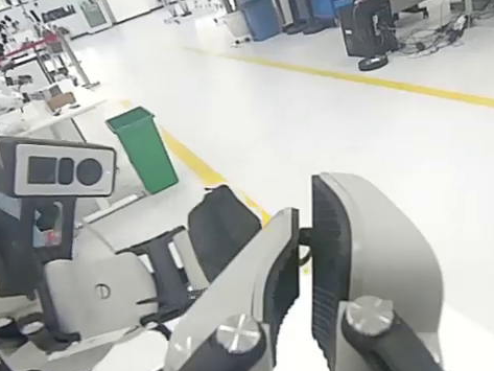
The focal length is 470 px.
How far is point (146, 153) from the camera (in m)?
2.827
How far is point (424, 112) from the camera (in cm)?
280.7
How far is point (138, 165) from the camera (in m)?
2.843
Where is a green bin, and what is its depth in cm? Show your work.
Position in the image: (134, 126)
Edge pixels: (124, 111), (170, 185)
Size in the image = sqrt((170 - 124)**2 + (185 - 111)**2) = 87 px
Physical size ~ 51.5 cm
Distance = focal length * physical size / size in the image = 470 * 51.5 / 87 = 278.2 cm
